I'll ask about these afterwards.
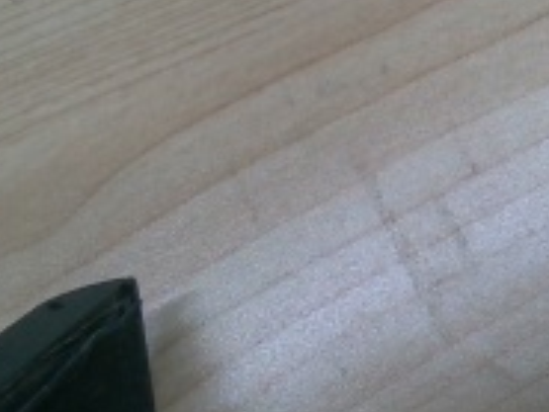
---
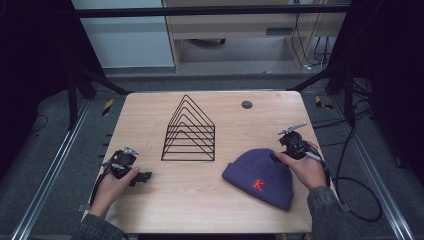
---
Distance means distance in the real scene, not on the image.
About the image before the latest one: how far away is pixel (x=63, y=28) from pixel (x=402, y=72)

0.061 m

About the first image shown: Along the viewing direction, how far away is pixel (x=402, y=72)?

0.113 m

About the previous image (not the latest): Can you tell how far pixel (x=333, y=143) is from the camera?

0.111 m

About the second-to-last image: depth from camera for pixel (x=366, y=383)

0.098 m

